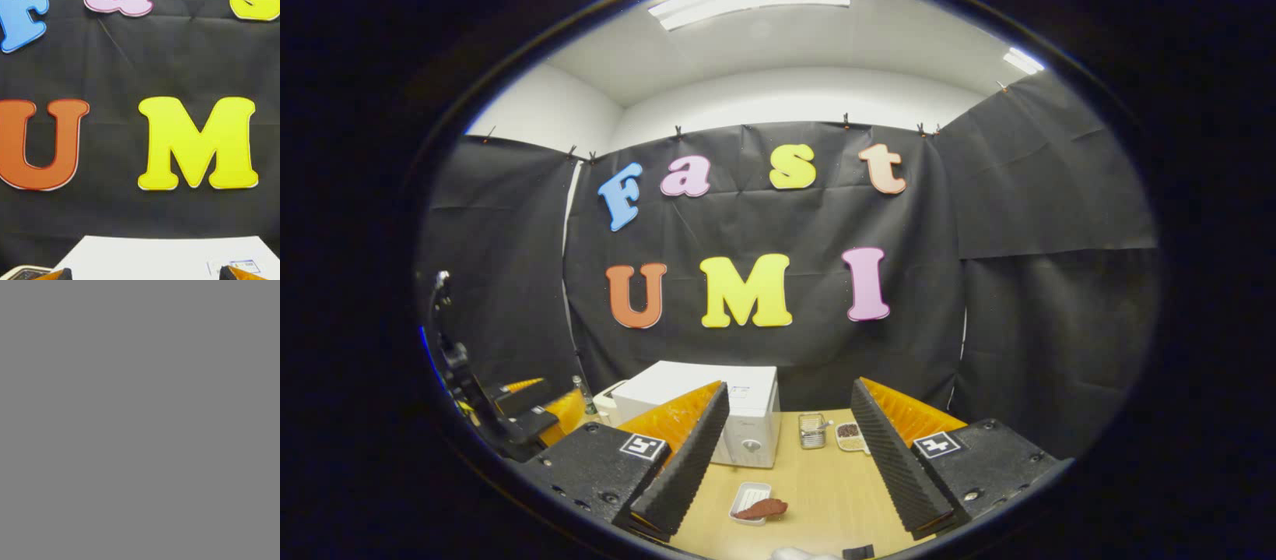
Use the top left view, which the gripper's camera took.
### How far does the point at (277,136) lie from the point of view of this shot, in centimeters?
83.3 cm.

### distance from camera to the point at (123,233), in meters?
0.821 m.

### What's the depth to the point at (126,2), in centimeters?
88.4 cm.

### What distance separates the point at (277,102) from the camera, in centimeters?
84.2 cm.

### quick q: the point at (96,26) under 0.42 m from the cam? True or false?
False.

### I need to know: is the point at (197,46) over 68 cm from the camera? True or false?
True.

